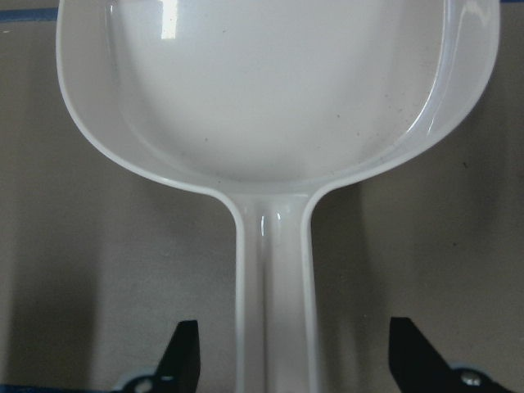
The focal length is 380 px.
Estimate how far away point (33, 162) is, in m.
0.241
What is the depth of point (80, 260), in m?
0.228
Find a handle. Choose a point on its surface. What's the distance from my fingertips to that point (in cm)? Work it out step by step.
Where the fingertips would meet: pixel (291, 333), depth ≈ 16.0 cm
Handle: pixel (277, 343), depth ≈ 15.1 cm
Ahead = object depth − fingertip depth = 15.1 − 16.0 = -0.9 cm
Right of the fingertips ≈ -0.6 cm
Down from the fingertips ≈ 0.1 cm
Distance = √(ahead² + right² + down²) = √((-0.9)² + (-0.6)² + 0.1²) = 1.1 cm
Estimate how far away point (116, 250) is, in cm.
22.7
